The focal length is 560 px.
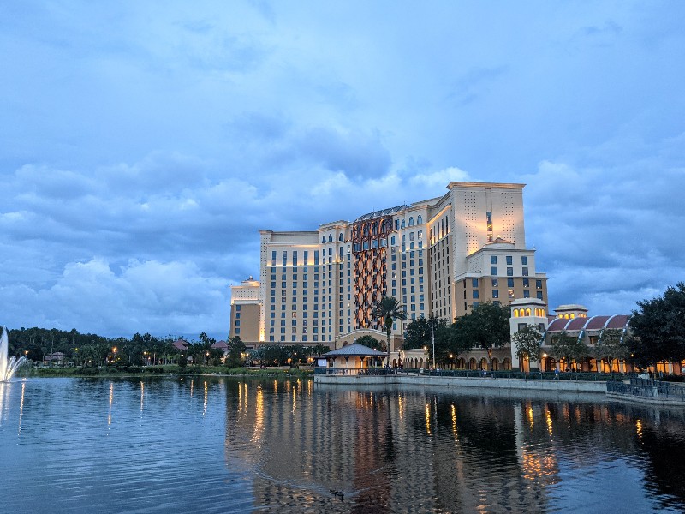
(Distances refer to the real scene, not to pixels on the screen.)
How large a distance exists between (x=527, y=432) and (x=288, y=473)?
62.5 ft

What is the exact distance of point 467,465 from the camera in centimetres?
2584

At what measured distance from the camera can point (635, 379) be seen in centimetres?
6556

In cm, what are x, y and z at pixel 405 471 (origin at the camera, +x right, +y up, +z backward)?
(277, -943, -2455)

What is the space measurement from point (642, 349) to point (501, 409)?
24186 mm

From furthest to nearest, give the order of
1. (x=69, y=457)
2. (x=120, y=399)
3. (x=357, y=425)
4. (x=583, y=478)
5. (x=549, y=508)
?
(x=120, y=399) → (x=357, y=425) → (x=69, y=457) → (x=583, y=478) → (x=549, y=508)

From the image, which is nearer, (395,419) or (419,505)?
(419,505)

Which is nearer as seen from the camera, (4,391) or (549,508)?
(549,508)

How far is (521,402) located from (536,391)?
56.8 ft

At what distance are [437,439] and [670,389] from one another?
100ft

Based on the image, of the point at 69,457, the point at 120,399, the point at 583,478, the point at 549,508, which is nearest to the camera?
the point at 549,508

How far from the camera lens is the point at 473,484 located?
2214 centimetres

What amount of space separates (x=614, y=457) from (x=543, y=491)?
28.9 ft

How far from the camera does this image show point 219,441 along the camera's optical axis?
32.9m

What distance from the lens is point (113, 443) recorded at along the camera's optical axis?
32.3 meters

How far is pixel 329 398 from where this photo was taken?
66.9 m

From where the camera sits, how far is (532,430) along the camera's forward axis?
37.2 m

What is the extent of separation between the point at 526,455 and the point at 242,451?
14.7 metres

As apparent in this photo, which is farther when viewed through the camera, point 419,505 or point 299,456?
point 299,456

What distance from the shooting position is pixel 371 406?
56969 mm

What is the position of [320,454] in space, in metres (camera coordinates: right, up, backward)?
(-1.12, -10.10, -28.58)

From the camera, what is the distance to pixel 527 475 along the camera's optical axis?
78.5 feet

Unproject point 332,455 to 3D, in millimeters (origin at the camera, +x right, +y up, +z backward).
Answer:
(-501, -10084, -28406)
